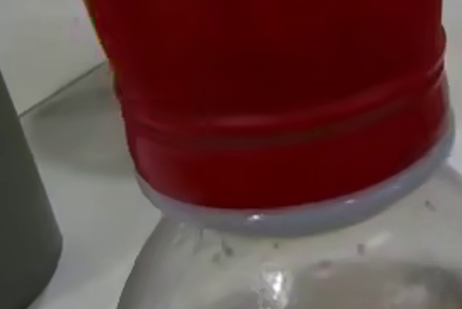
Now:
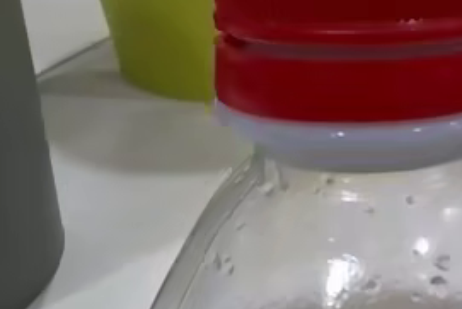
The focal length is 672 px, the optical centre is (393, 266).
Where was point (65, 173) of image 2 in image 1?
[64, 184]
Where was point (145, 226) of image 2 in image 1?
[141, 221]
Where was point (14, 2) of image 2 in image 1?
out of view
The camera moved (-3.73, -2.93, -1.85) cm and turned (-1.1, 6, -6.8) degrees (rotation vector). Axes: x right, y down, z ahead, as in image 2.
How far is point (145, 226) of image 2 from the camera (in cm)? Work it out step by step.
Match in image 1: (141, 221)
Lens distortion: small
Corrected for the turn = (141, 221) rotated by (1.1, -6, 6.8) degrees = (65, 170)
Disparity in x = 65 - 145 = -80 px
Pixels from centre = 65 - 393 = -328 px
Depth = (focal length * move right - pixels from centre * move ahead) / disparity = (672 * (-3.73) - (-328) * (-1.85)) / (-80) = (-2506.56 - 606.8) / (-80) = -3113.36 / (-80) = 38.9 cm
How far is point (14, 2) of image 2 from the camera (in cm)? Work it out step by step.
Match in image 1: out of view, so can't triangulate
Estimated depth ~ 27.2 cm
